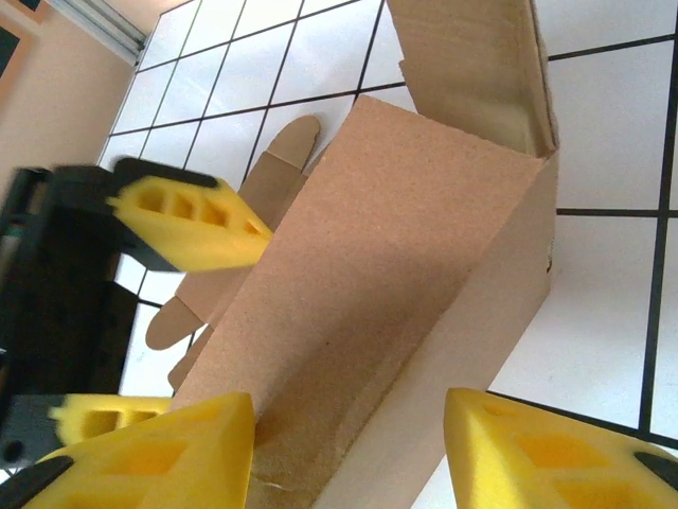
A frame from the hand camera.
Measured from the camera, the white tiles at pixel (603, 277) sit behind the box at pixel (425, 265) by 11.3 centimetres.
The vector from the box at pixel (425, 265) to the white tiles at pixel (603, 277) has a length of 15.7 centimetres.
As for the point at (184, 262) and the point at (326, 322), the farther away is the point at (184, 262).
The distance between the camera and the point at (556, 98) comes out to 24.0 centimetres.
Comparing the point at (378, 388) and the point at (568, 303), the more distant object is the point at (568, 303).
